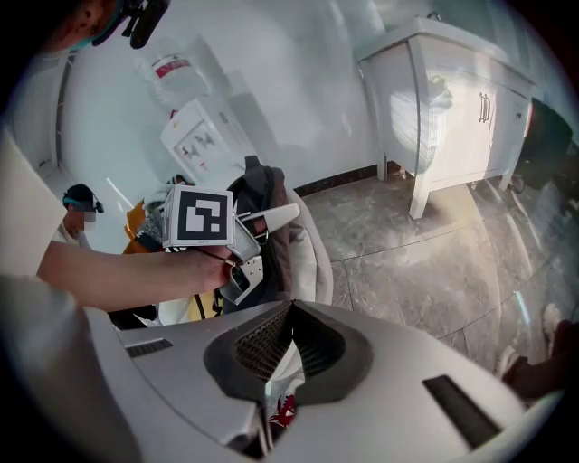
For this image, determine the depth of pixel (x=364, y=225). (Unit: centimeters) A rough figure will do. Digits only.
67

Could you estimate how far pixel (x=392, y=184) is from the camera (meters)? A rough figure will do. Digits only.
0.77

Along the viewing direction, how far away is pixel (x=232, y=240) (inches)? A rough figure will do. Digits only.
6

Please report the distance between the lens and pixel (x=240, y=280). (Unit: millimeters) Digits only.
179

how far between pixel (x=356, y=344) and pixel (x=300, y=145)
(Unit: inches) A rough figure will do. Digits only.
37

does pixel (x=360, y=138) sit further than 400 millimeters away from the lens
Yep

